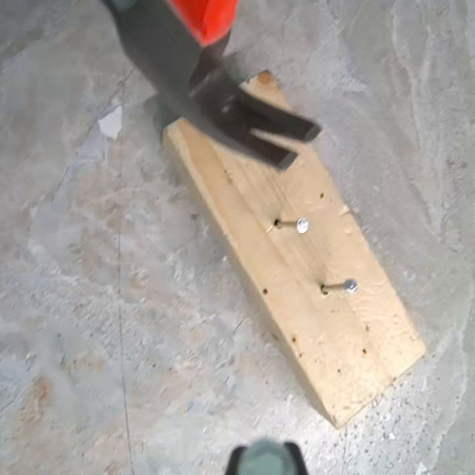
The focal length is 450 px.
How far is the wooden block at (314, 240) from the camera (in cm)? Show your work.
True size ≈ 8.0 cm
Endpoints: (245, 281), (354, 218)
Apparent size = √((354 - 245)² + (281 - 218)²) = 126 px
Distance from the camera = focal length · true size / apparent size = 450 · 8.0 / 126 = 28.6 cm
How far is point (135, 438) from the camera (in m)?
0.283
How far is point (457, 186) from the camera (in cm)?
36.2
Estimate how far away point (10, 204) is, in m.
0.280
